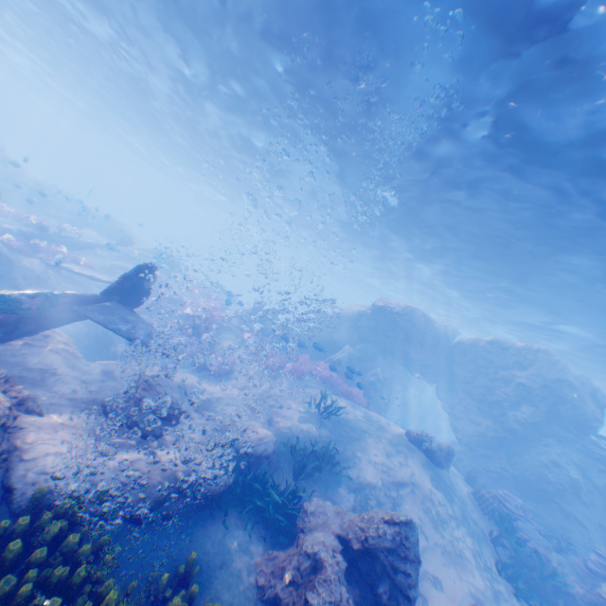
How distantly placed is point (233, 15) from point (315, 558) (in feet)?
53.6

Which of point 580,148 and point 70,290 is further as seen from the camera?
point 70,290

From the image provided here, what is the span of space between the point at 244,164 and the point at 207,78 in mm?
9203

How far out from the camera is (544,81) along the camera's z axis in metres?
7.55

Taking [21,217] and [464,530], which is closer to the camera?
[464,530]

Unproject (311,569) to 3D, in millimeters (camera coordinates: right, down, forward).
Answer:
(141, 4660, 5297)

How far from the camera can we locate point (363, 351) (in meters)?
20.5

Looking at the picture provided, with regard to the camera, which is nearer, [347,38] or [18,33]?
[347,38]

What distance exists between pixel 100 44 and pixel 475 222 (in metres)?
25.1

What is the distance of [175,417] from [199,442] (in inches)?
56.9

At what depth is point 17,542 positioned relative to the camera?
3590 millimetres

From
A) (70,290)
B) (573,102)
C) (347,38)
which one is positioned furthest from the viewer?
(70,290)

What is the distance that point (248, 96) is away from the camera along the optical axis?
1545 cm

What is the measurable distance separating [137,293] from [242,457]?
6.04 metres

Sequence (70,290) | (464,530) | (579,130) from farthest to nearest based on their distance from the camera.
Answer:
(70,290) → (464,530) → (579,130)

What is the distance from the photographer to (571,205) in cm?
1064

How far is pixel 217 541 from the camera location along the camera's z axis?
19.6 ft

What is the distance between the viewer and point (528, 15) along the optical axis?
655cm

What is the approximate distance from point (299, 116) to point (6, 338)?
14.2m

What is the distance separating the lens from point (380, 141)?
13086 millimetres

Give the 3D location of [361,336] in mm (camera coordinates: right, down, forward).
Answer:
(4057, 2342, 21109)

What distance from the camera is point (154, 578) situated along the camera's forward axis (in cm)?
447

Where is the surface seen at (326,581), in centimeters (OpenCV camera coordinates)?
(38, 452, 491)
